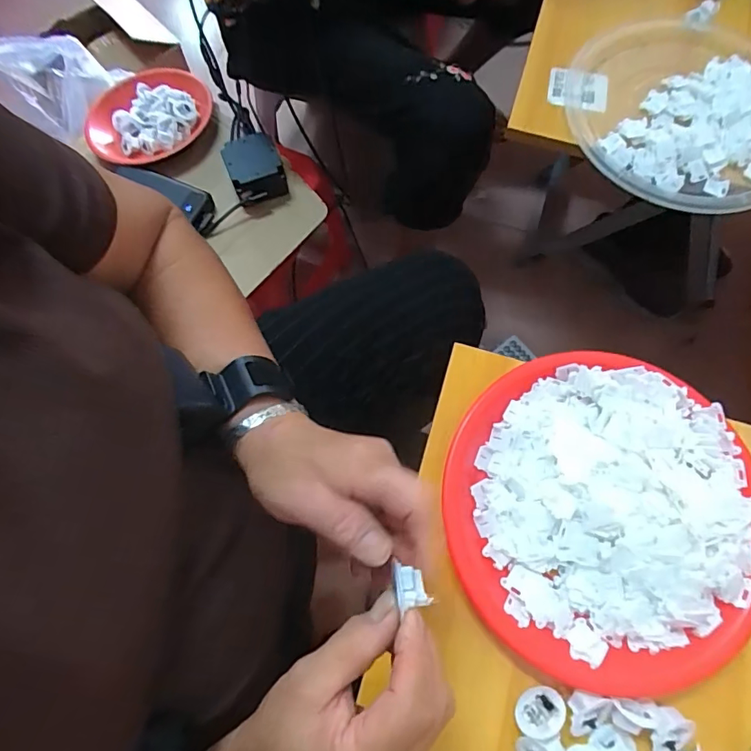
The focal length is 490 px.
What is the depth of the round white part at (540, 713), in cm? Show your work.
Edges: (540, 686), (540, 740)
True size ≈ 3.6 cm
Size in the image = 740 - 686 = 54 px
Depth = focal length * true size / size in the image = 490 * 3.6 / 54 = 32.7 cm
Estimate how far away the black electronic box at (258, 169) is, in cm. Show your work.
Edges: (243, 135), (266, 201)
True size ≈ 9.9 cm
Size in the image = sqrt((266 - 243)^2 + (201 - 135)^2) = 70 px
Depth = focal length * true size / size in the image = 490 * 9.9 / 70 = 69.3 cm
